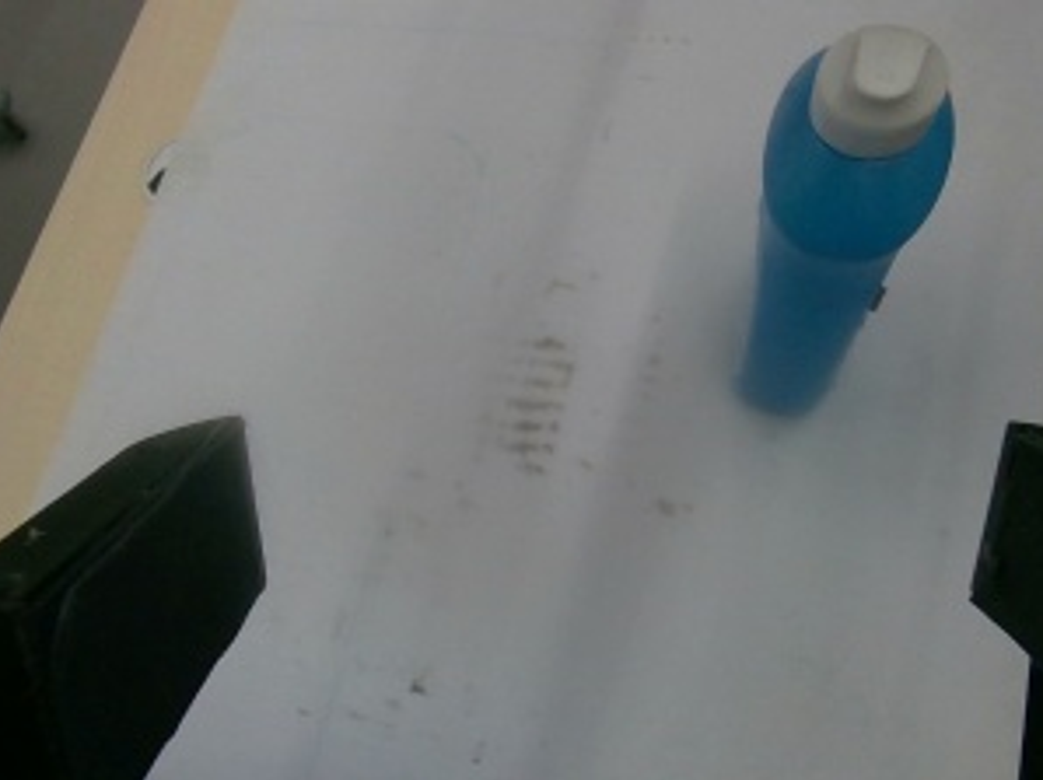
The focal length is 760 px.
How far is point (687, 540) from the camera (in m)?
0.36
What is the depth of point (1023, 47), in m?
0.40
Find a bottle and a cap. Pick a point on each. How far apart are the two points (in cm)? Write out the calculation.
Bottle: at (862, 138), depth: about 19.8 cm
Cap: at (880, 71), depth: about 18.6 cm
Offset in the image plane: about 1.2 cm
Depth offset = 19.8 - 18.6 = 1.2 cm
Straight-line distance = sqrt(offset in the image plane^2 + depth offset^2) = sqrt(1.2^2 + 1.2^2) = 1.7 cm
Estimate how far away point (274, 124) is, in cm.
46.7
